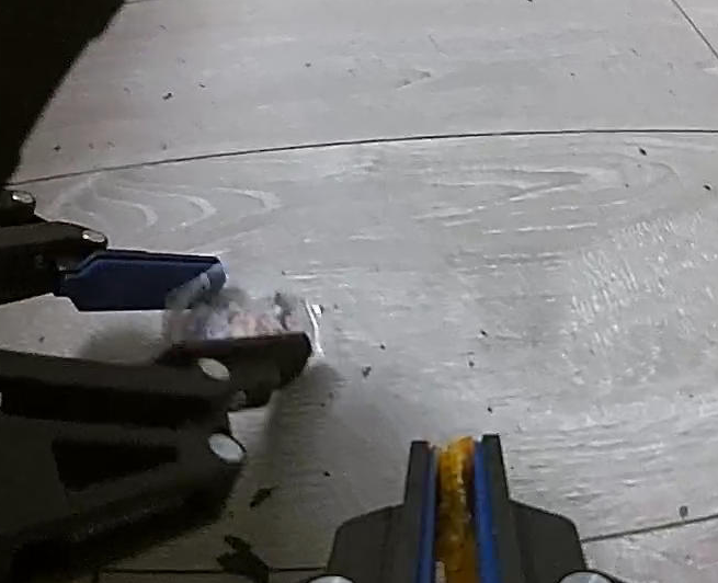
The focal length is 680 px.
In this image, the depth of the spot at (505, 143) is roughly 0.249 m.
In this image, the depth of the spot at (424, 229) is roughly 0.222 m.
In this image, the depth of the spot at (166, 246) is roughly 0.228 m.
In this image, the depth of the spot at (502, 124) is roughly 0.257 m.
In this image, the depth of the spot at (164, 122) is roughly 0.277 m.
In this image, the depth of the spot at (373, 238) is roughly 0.221 m.
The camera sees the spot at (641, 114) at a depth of 0.258 m.
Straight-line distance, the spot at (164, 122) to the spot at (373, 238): 0.119 m.
